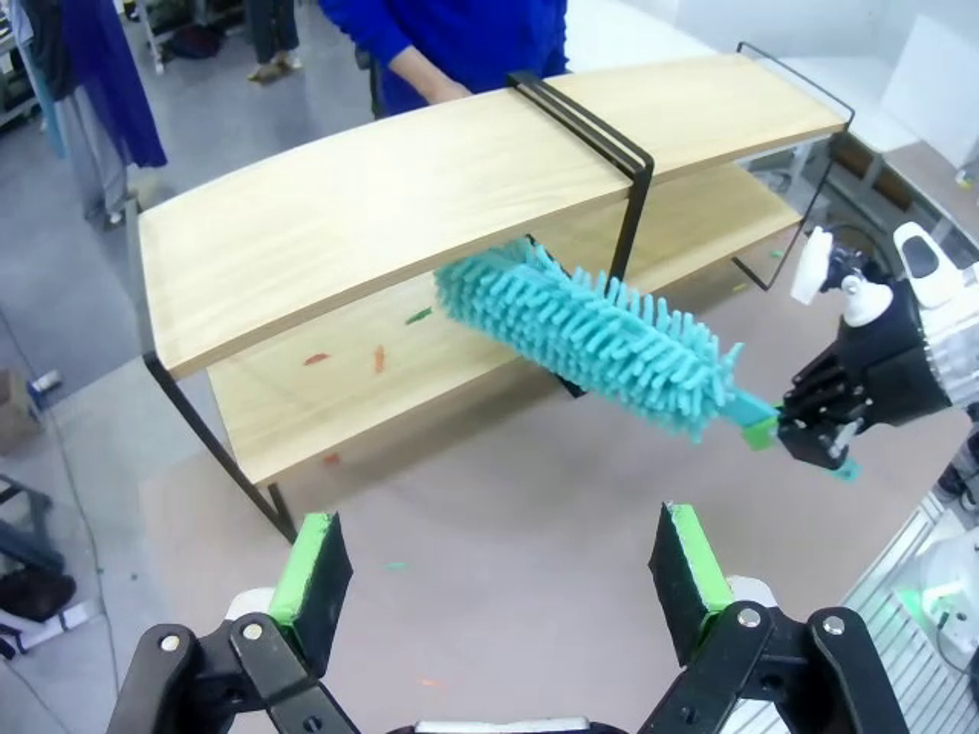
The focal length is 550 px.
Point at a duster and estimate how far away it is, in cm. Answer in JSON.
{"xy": [591, 331], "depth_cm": 43.2}
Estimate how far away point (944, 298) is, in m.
0.261
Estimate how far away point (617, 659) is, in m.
0.542
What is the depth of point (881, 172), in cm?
233.5
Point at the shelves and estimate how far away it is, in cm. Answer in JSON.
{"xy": [381, 201], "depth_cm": 42.2}
